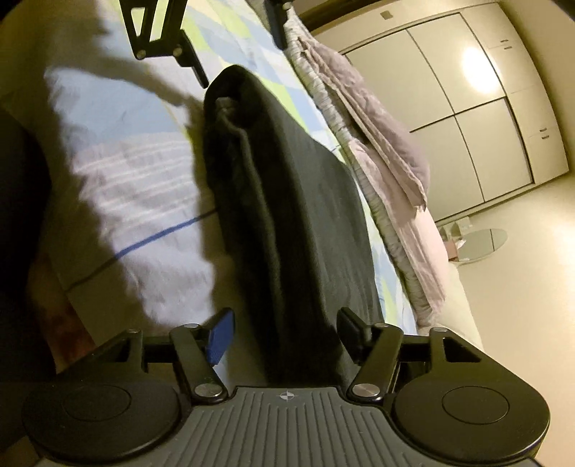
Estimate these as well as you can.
Comparing the spot at pixel (436, 81) and the spot at pixel (298, 79), the smaller distance from the camera belongs to the spot at pixel (298, 79).
Comparing the spot at pixel (452, 239) and the spot at pixel (322, 102), the smaller distance from the camera belongs to the spot at pixel (322, 102).
Comparing the spot at pixel (425, 245) and the spot at pixel (394, 112), the smaller distance from the camera belongs to the spot at pixel (425, 245).
The spot at pixel (446, 142) appears at a camera distance of 1.81 m.
